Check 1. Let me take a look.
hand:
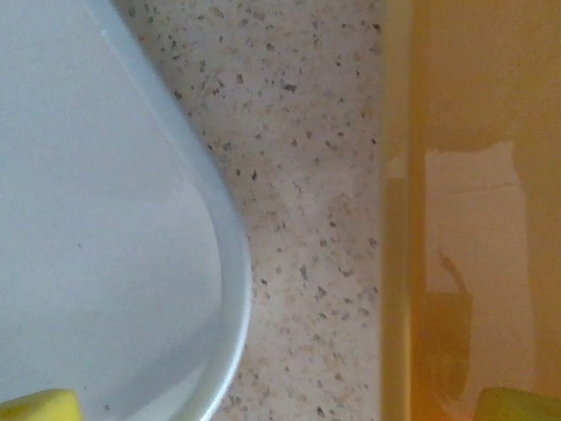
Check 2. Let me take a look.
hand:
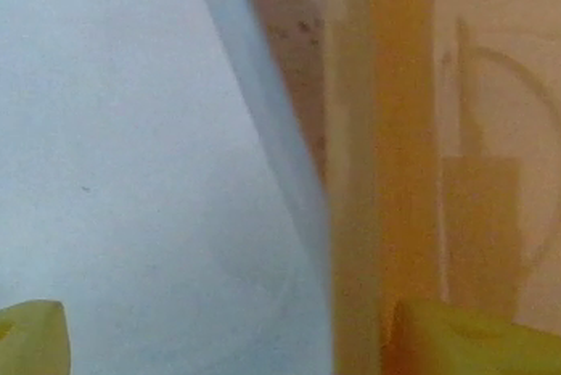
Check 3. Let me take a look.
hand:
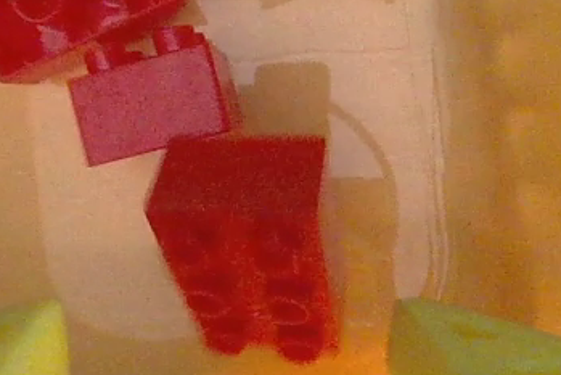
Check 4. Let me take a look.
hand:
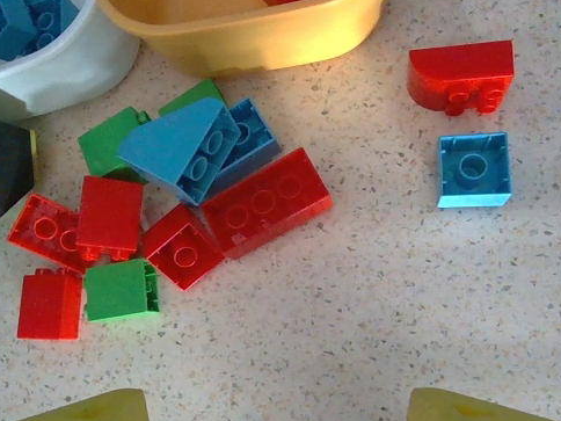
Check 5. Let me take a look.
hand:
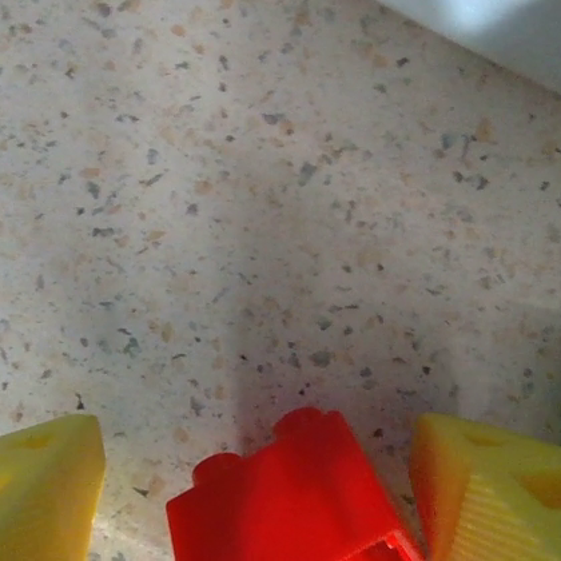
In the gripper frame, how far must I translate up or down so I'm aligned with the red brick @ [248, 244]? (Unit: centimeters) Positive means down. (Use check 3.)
-0.1
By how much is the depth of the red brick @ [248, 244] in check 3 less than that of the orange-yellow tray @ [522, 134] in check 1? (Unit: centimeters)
3.6
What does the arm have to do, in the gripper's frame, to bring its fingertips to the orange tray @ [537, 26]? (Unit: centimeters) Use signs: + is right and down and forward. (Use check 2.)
(6.3, -2.9, 5.1)
